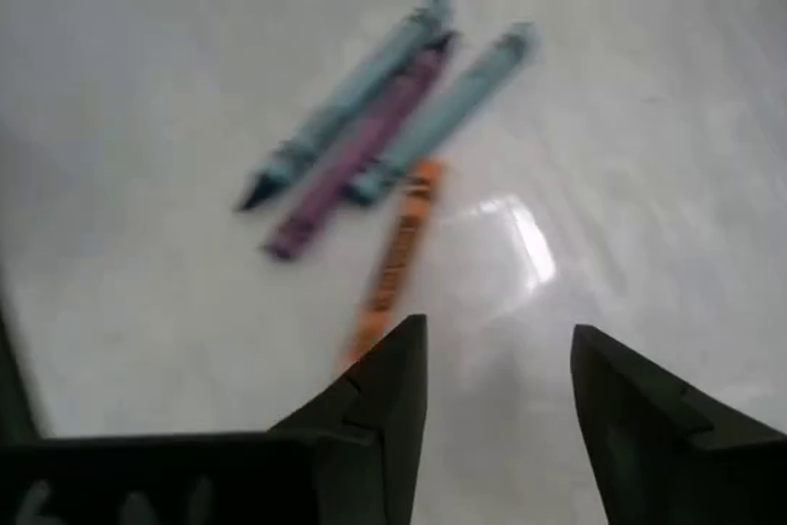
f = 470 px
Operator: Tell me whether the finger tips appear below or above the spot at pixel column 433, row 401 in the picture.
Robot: In the picture, the finger tips are above the spot at pixel column 433, row 401.
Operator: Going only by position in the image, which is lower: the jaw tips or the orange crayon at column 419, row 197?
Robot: The jaw tips are lower in the image.
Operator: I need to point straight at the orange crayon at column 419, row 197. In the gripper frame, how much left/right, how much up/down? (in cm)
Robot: The gripper should go 2.2 cm to the left and 2.4 cm up.
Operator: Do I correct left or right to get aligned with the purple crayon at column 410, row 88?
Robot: Left, I think.
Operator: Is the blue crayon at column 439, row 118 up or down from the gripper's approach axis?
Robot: To aim directly at the blue crayon at column 439, row 118, the end effector must shift, in its own frame, up.
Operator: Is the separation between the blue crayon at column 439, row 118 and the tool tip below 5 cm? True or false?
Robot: False.
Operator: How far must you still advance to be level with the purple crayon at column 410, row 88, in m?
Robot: I'd say 0.061 m.
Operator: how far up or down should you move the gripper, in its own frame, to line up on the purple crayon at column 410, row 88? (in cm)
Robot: It's 5.6 cm up.
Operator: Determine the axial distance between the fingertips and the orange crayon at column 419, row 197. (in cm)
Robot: About 4.5 cm along the axis.
